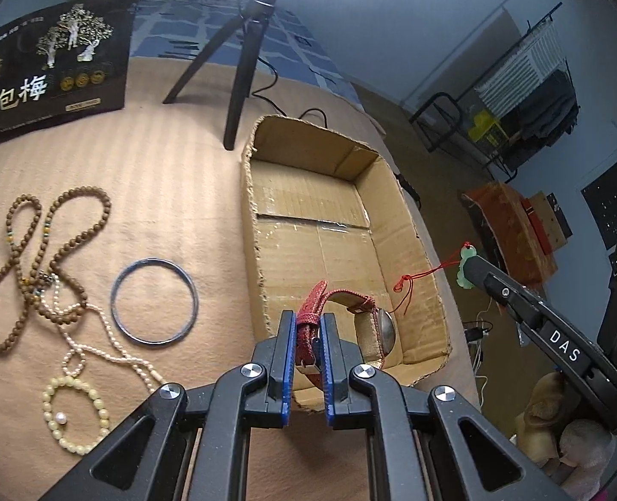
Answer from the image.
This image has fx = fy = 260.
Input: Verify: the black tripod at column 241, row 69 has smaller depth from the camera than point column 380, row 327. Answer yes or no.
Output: no
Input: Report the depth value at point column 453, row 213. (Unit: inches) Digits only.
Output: 51.5
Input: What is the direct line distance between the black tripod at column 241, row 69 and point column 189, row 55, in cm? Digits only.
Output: 26.9
